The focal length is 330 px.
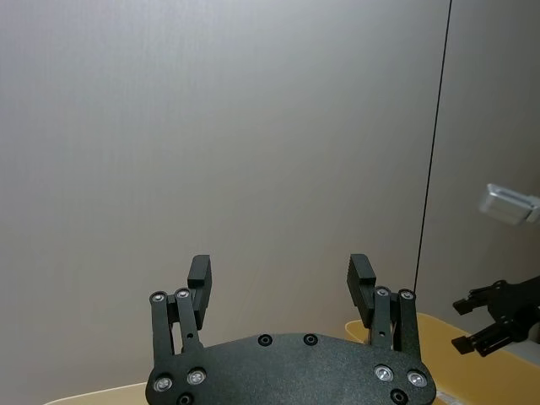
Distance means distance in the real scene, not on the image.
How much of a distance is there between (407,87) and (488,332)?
15.40 inches

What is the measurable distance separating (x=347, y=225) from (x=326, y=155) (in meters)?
0.122

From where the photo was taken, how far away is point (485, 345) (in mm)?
377

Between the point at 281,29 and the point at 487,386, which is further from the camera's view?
the point at 487,386

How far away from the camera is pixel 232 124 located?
44.8 cm

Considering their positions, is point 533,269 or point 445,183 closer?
point 445,183

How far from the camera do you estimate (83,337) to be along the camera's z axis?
15.76 inches

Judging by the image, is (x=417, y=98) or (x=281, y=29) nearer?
(x=281, y=29)

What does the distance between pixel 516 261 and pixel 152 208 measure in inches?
31.57

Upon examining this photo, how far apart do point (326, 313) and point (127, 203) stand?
0.354 m

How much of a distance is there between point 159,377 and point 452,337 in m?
0.598

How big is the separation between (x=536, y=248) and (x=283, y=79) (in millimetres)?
742

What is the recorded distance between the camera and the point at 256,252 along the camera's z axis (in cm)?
48.4

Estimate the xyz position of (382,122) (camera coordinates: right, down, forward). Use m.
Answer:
(0.188, -0.135, 0.550)

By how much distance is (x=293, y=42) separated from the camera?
0.469 m

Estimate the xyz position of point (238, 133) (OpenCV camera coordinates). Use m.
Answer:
(-0.042, -0.096, 0.453)

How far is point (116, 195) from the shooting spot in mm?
399

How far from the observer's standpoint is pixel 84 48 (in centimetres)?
36.8

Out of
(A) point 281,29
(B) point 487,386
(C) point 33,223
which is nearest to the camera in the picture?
(C) point 33,223

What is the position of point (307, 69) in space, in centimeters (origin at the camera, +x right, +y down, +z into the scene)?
(5.6, -19.6, 48.3)

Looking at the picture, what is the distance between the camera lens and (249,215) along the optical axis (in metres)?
0.473

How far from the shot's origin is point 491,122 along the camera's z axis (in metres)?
0.654

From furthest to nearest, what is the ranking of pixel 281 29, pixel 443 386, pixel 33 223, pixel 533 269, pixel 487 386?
pixel 533 269, pixel 443 386, pixel 487 386, pixel 281 29, pixel 33 223
